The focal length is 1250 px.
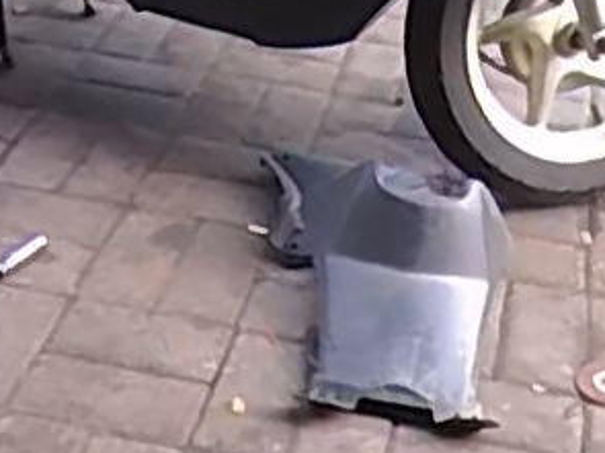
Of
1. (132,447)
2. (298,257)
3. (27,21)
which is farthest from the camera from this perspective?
(27,21)

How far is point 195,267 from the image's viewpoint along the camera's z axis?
1570mm

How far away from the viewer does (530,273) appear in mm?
1590

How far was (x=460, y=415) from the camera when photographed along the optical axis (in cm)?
133.9

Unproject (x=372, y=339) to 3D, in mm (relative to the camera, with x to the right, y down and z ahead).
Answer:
(77, 124, 1384)

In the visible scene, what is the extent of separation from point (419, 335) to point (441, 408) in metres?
0.093

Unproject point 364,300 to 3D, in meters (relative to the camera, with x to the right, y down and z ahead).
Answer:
(0.070, 0.084, 1.432)

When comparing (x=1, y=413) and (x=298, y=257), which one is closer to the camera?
(x=1, y=413)

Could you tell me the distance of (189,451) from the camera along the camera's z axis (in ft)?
4.267

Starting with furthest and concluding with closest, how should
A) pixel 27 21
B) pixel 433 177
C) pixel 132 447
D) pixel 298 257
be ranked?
1. pixel 27 21
2. pixel 433 177
3. pixel 298 257
4. pixel 132 447

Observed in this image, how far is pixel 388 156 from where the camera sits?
1.812m

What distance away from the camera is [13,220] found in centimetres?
161.5

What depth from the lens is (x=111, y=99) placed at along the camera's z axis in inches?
75.60

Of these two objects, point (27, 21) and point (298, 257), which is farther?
point (27, 21)

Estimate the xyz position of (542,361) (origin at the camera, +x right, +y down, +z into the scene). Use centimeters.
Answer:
(27.7, 15.6, 144.7)

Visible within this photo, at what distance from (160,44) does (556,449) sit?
3.384 feet

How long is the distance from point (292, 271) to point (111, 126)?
0.454m

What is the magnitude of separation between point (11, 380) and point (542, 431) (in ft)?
1.901

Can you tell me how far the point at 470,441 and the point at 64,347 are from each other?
1.528 feet

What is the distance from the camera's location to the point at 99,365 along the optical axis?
139.4 cm

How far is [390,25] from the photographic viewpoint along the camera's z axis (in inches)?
80.73

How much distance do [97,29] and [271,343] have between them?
857 mm

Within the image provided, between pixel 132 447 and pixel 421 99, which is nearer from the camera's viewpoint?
pixel 132 447
